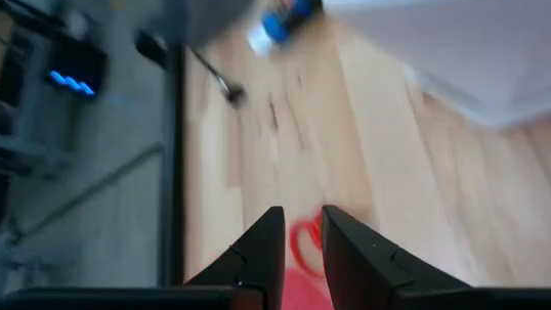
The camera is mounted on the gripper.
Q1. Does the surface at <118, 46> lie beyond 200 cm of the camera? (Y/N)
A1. Y.

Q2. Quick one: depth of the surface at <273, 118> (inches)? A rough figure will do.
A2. 13 in.

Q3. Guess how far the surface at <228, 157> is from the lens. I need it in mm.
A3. 352 mm.

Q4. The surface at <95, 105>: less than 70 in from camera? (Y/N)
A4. N.

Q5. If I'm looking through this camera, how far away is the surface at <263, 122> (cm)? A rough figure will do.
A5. 33 cm.

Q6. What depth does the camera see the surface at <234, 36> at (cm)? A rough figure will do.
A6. 41 cm.

